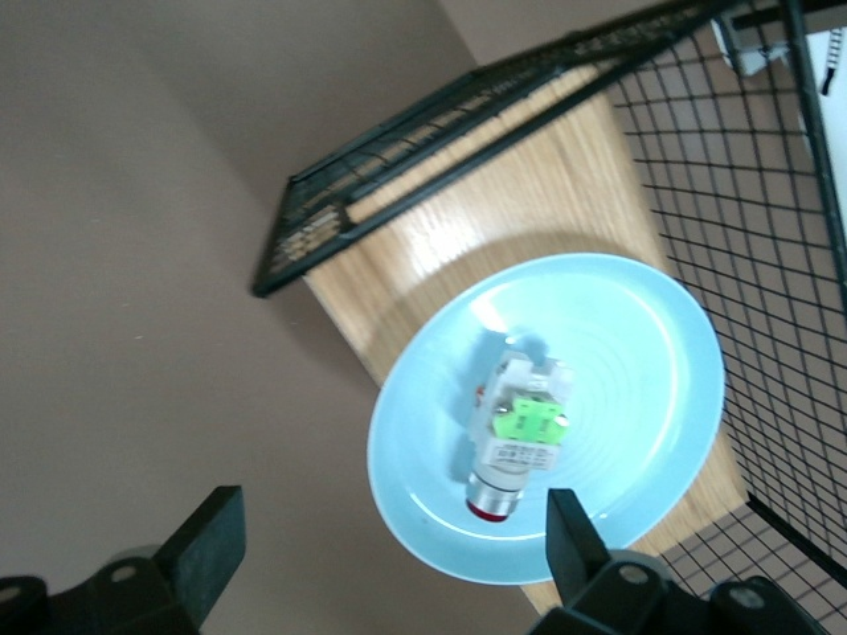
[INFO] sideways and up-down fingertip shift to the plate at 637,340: right 4.6 inches, then up 1.8 inches
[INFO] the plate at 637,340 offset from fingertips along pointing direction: 3.9 inches
